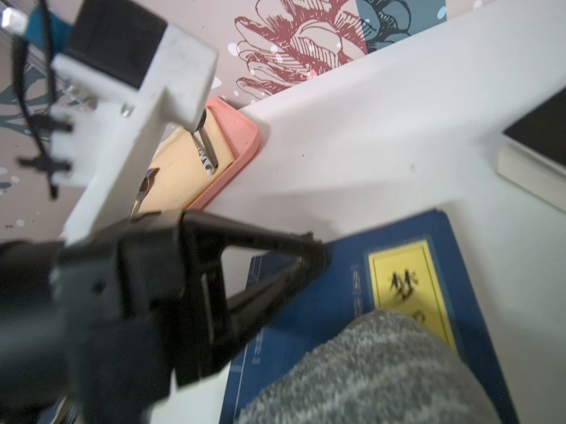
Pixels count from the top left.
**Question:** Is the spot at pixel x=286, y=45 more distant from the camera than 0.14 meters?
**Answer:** yep

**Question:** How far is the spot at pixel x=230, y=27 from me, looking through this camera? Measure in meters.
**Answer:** 0.304

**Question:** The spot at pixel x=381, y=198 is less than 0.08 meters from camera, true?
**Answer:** nope

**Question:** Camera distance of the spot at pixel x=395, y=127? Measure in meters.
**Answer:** 0.183

